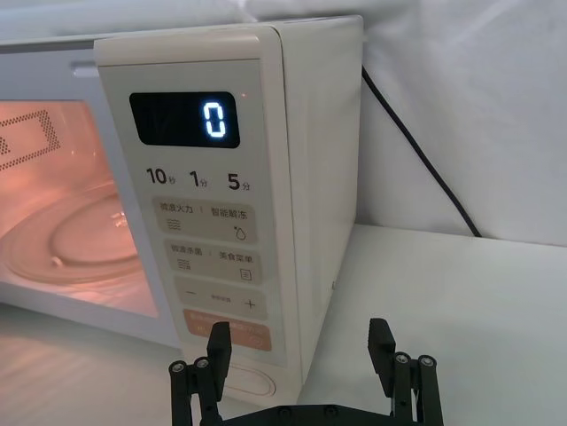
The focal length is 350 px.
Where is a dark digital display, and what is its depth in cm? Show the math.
Position in the image: (175, 119)
Endpoints: (184, 92), (185, 145)
Apparent span = sqrt((185 - 184)^2 + (145 - 92)^2) = 53 px
Actual span: about 2.4 cm
Depth = focal length * actual span / apparent span = 350 * 2.4 / 53 = 15.8 cm
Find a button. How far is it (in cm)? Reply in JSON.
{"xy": [207, 295], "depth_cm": 20.8}
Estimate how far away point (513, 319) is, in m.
0.325
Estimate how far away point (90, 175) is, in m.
0.538
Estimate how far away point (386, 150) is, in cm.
43.4
